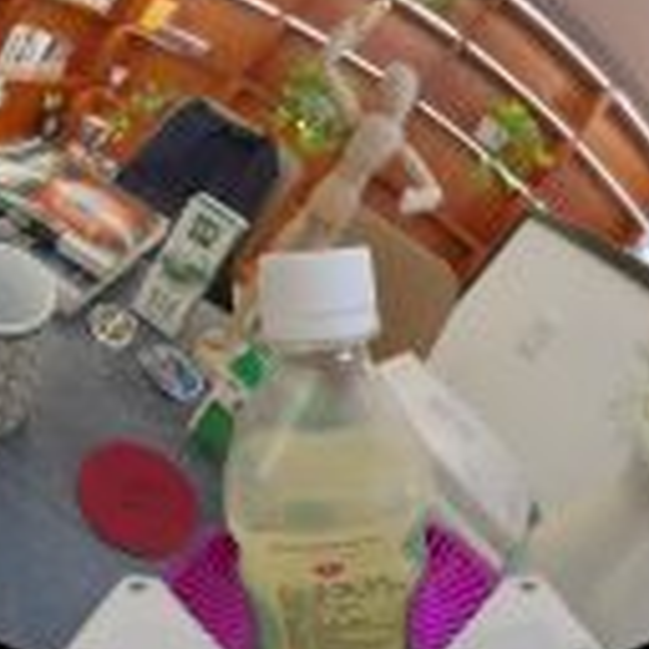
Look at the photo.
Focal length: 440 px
Give the 3D distance separating point 58,550 and point 164,301. I need it in inches. A rough figure will do. Return JSON.
=> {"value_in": 10}
Is point 129,514 more than 4.1 inches from where the picture was taken? Return JSON.
=> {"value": true}
point 474,159 further than 40 inches from cam
Return JSON.
=> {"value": true}
